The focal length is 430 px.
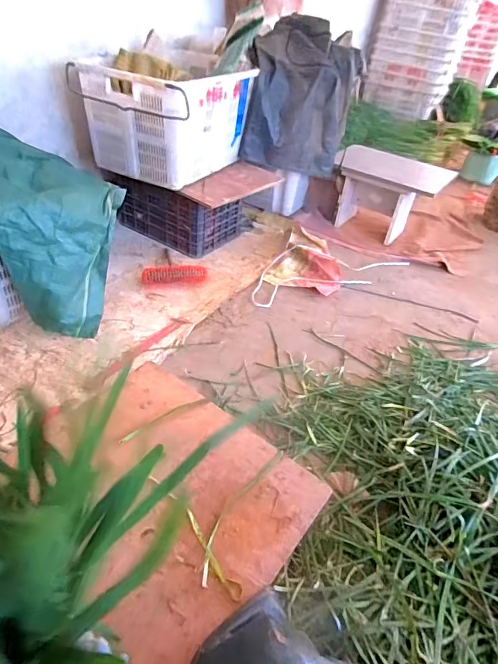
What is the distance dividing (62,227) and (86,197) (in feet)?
0.362

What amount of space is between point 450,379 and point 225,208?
3.329 ft

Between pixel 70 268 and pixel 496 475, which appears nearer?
pixel 496 475

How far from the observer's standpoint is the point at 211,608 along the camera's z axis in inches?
19.53

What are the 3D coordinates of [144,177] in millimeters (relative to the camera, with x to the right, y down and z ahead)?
(-374, -553, 1522)

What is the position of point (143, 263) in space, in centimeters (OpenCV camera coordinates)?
(-38.5, -25.0, 155.8)

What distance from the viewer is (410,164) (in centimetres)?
179.7

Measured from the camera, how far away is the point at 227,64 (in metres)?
1.466

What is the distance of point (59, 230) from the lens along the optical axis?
1.139m

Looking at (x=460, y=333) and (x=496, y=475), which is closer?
(x=496, y=475)

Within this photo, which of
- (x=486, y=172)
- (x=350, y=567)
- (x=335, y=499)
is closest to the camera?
(x=350, y=567)

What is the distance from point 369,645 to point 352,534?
206 mm

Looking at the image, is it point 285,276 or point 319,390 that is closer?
point 319,390

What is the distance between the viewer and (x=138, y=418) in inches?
26.58

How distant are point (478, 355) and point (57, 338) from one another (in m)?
1.281

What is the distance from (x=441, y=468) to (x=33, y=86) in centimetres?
166.0

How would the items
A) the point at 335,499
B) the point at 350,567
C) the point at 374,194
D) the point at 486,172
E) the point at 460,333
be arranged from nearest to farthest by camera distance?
the point at 350,567
the point at 335,499
the point at 460,333
the point at 374,194
the point at 486,172

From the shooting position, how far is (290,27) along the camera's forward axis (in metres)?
1.564

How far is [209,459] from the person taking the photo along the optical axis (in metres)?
0.649

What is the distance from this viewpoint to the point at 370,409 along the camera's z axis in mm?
1117

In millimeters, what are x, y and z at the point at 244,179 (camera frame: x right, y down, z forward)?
(-18, -579, 1624)

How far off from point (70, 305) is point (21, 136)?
0.682 meters

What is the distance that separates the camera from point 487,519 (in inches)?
32.70
